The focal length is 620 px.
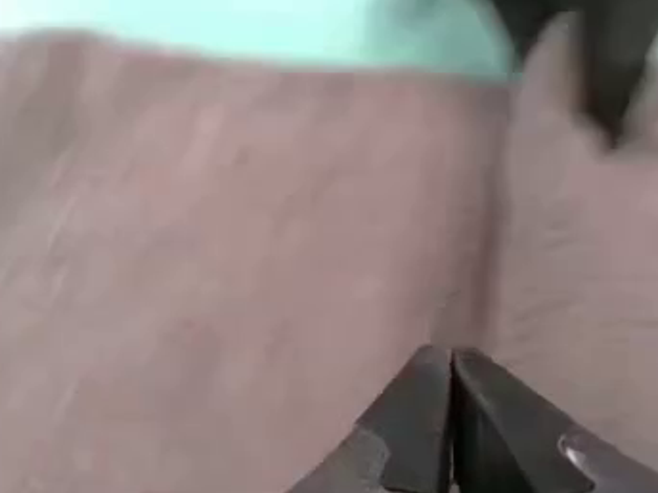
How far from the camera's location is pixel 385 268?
201 millimetres

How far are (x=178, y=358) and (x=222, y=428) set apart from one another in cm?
2.7

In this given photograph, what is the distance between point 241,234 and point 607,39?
0.136 meters

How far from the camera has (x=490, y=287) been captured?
0.635 feet

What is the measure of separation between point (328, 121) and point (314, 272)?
6.4 centimetres

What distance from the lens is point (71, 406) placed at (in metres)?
0.191

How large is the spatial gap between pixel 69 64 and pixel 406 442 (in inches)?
9.42

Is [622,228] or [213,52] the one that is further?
[213,52]

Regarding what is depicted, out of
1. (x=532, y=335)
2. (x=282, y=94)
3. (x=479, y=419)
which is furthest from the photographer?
(x=282, y=94)

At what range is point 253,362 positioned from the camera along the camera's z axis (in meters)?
0.192

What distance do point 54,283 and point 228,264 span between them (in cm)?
5.7

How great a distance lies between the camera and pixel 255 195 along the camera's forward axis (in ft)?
0.730

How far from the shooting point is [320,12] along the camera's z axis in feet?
0.875

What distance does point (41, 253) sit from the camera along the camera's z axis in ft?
0.716

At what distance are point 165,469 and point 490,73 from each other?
180 millimetres

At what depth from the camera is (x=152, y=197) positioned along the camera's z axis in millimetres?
226

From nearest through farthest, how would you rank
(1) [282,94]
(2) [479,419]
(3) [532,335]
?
(2) [479,419]
(3) [532,335]
(1) [282,94]

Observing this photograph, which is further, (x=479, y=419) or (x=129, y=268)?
(x=129, y=268)

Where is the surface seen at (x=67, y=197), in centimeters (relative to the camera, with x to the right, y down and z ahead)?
(-9.2, -1.7, 22.9)

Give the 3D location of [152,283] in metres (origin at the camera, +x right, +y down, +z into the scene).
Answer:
(-0.057, 0.012, 0.209)

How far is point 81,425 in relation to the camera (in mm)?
188

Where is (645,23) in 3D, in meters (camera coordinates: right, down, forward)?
(0.101, -0.071, 0.191)

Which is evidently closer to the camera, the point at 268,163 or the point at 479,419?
the point at 479,419
